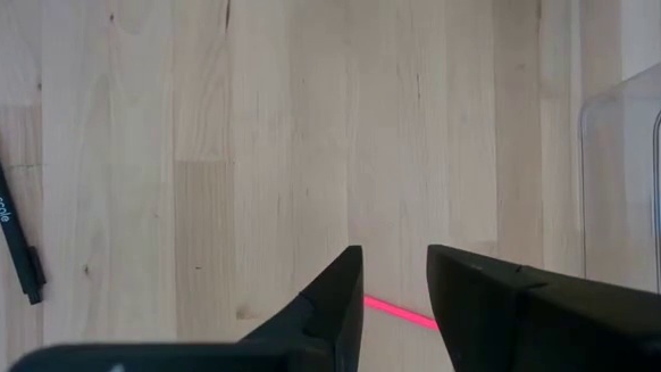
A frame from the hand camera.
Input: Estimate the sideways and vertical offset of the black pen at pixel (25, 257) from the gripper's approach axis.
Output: left by 10.3 in, down by 3.1 in
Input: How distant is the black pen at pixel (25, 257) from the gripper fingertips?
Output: ~12.2 in
